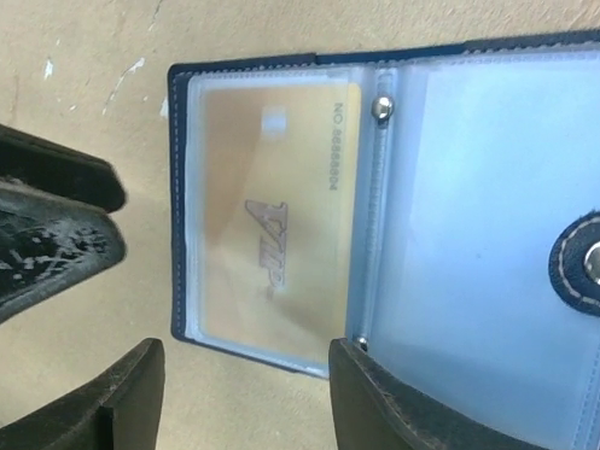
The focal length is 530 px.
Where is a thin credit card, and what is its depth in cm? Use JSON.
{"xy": [278, 142], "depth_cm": 16.4}
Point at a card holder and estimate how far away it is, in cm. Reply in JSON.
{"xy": [389, 173], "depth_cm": 14.8}
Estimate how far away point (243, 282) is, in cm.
18.2
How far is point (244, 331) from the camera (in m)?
0.185
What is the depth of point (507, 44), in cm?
12.9
